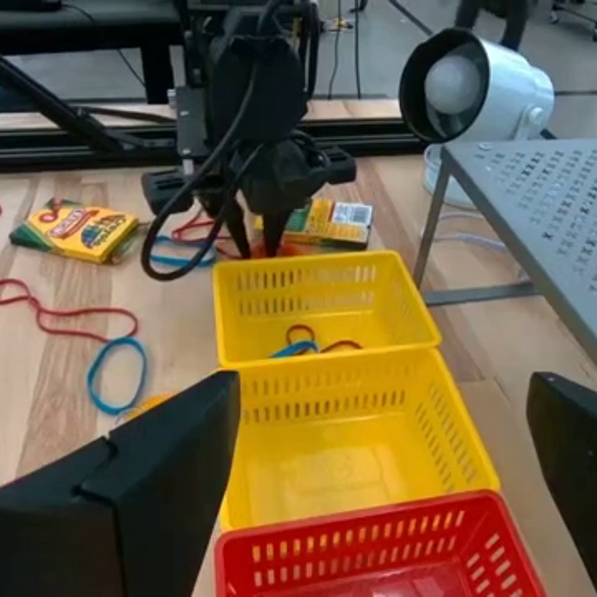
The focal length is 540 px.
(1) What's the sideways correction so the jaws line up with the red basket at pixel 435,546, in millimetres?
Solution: 47mm right
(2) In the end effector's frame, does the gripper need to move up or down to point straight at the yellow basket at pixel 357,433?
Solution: Down
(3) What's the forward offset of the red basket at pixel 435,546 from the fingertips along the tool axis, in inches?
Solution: 5.6in
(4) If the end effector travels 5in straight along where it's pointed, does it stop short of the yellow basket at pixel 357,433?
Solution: Yes
